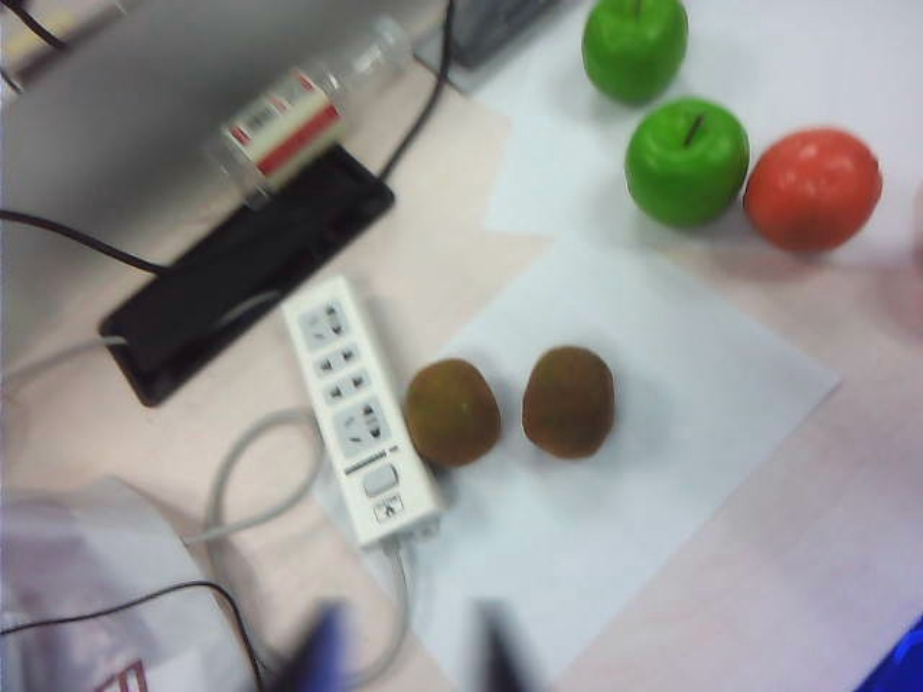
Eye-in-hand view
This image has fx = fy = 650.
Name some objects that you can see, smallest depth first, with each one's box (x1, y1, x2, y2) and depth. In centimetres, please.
- red apple: [744, 128, 883, 252]; 39.0 cm
- brown kiwi: [522, 346, 616, 458]; 39.4 cm
- brown kiwi: [405, 359, 500, 467]; 40.5 cm
- white power strip: [283, 277, 443, 546]; 41.3 cm
- green apple: [624, 98, 748, 226]; 42.0 cm
- white plastic bag: [0, 479, 254, 692]; 42.2 cm
- white paper sheet: [412, 241, 838, 691]; 42.6 cm
- green apple: [583, 0, 688, 102]; 47.9 cm
- white paper sheet: [474, 0, 923, 265]; 51.7 cm
- clear plastic bottle: [208, 17, 412, 208]; 54.5 cm
- black power adapter: [100, 146, 394, 407]; 54.6 cm

